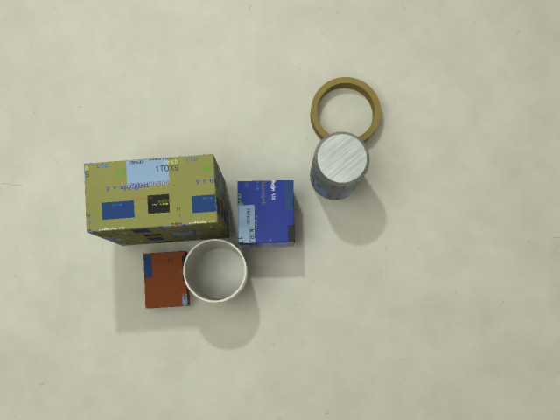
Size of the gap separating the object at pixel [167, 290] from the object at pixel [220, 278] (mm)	6
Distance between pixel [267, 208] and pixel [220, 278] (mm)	124
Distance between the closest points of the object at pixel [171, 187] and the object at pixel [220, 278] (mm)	9
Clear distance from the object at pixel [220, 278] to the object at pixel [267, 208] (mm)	6
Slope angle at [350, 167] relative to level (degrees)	0
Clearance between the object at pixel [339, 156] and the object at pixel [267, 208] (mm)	26
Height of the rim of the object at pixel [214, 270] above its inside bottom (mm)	91
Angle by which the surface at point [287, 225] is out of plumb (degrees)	90
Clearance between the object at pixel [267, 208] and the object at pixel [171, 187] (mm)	16
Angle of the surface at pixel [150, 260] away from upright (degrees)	90
